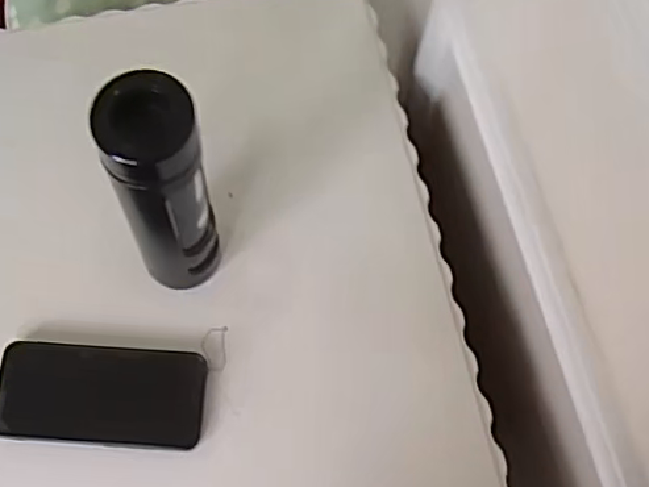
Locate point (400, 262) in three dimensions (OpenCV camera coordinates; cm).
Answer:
(6.4, 1.7, 64.7)

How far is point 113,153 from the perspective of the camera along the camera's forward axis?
44.7cm

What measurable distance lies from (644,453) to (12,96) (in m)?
0.62

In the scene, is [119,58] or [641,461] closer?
[641,461]

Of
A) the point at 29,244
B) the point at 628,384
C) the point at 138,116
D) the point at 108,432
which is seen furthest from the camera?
the point at 29,244

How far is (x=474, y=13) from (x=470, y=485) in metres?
0.38

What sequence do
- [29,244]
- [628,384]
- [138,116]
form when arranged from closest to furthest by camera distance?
[138,116], [628,384], [29,244]

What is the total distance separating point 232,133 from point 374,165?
0.441 feet

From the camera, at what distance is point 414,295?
2.082ft

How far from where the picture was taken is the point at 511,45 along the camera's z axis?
2.013ft

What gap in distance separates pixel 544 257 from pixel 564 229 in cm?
2.4

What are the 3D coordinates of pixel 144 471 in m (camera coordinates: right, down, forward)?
(-0.141, 0.178, 0.556)

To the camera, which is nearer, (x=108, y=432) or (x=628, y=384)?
(x=628, y=384)

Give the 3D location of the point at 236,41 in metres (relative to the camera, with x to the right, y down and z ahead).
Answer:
(-0.086, -0.193, 0.718)

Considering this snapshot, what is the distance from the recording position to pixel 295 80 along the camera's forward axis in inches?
28.14

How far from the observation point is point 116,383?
57.5 cm

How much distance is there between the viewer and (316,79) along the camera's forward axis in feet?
2.35

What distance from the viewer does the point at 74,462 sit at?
54.3cm

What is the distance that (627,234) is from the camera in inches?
20.89

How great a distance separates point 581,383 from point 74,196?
0.47m

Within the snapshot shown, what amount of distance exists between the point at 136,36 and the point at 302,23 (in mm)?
161

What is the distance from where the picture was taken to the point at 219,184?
668 millimetres

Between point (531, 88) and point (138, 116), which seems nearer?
point (138, 116)
